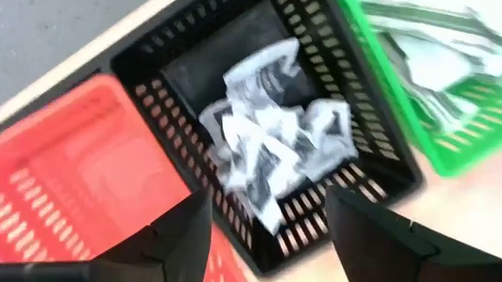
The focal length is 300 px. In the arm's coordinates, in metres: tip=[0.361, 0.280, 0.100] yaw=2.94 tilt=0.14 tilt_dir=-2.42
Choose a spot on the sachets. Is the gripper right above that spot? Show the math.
Sachets: at (266, 146)
Where the gripper would land: (252, 163)
Error right in the image ≈ 0.008 m
Error up in the image ≈ 0.008 m
Image right, in the arm's axes = (cos(yaw), sin(yaw)) = (cos(2.94), sin(2.94)) = (-0.980, 0.200)
Image up, in the arm's axes = (-sin(yaw), cos(yaw)) = (-0.200, -0.980)
Move = error right × image right + error up × image up = 0.008 × (-0.980, 0.200) + 0.008 × (-0.200, -0.980) = (-0.009, -0.006) m
Goal = tip + move = (0.361, 0.280) + (-0.009, -0.006) = (0.352, 0.274) m
Length of the move = √((-0.009)² + (-0.006)²) = 0.011 m
Lined up (within 0.02 m)? 0.011 < 0.02, so yes
